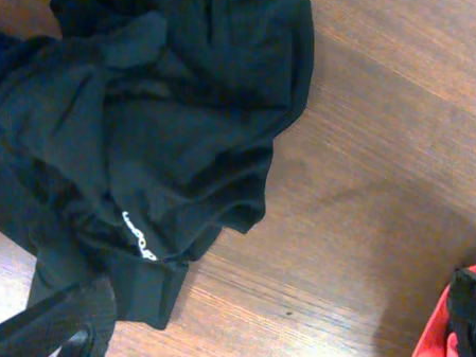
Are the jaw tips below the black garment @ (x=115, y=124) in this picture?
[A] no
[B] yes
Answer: B
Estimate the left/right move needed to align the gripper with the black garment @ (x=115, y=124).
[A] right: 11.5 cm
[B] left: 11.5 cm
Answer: B
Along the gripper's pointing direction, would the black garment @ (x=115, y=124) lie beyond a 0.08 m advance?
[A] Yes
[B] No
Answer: A
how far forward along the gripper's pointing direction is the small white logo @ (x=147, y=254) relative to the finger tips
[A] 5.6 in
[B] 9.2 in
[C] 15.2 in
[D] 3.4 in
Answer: A
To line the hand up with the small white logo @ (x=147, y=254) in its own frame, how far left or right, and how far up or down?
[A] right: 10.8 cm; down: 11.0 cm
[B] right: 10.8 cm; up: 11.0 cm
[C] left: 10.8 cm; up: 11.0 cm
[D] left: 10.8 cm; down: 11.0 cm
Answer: D
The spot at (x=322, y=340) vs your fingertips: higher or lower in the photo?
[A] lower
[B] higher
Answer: A
